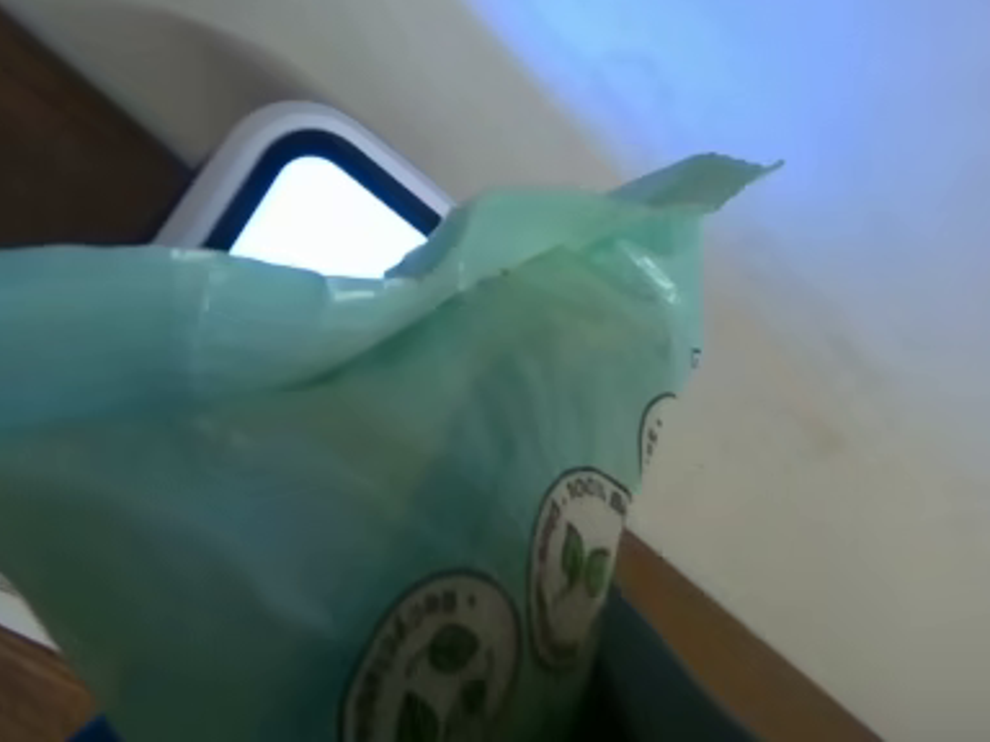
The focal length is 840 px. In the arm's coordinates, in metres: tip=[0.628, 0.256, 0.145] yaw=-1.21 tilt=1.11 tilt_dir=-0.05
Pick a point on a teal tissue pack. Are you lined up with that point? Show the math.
Teal tissue pack: at (302, 544)
Where the gripper would land, going straight down: (10, 673)
Offset right in the picture: about -0.028 m (as if seen from straight overhead; perspective puts the point's pixel right of the landing spot)
Offset up in the picture: about -0.003 m
Picture right, in the arm's axes = (cos(yaw), sin(yaw)) = (cos(-1.21), sin(-1.21)) = (0.353, -0.936)
Picture up, in the arm's axes = (-sin(yaw), cos(yaw)) = (0.936, 0.353)
Move = offset right * picture right + offset up * picture up = -0.028 * (0.353, -0.936) + (-0.003) * (0.936, 0.353) = (-0.013, 0.025) m
Target = tip + move = (0.628, 0.256) + (-0.013, 0.025) = (0.615, 0.281) m
Length of the move = sqrt((-0.013)^2 + 0.025^2) = 0.028 m
Lined up (within 0.02 m)? 0.028 >= 0.02, so no
